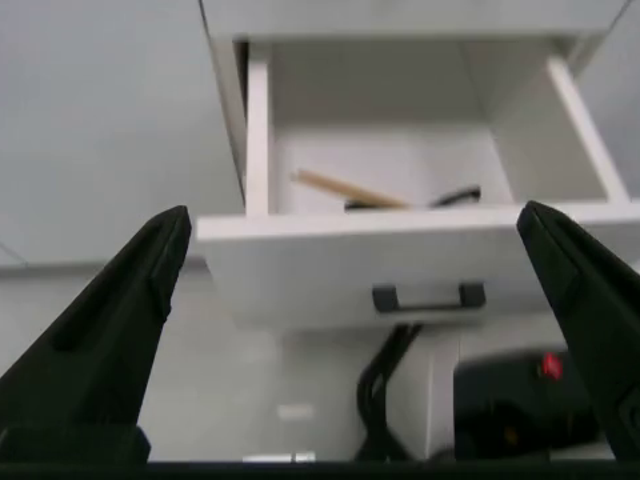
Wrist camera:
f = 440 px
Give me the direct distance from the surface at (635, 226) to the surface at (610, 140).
0.297 meters
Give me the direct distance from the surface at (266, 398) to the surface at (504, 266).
0.474 meters
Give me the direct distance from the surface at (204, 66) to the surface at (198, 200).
0.207 meters
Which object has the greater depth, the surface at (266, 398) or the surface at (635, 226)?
the surface at (266, 398)
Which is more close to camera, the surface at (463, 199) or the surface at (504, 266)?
the surface at (504, 266)
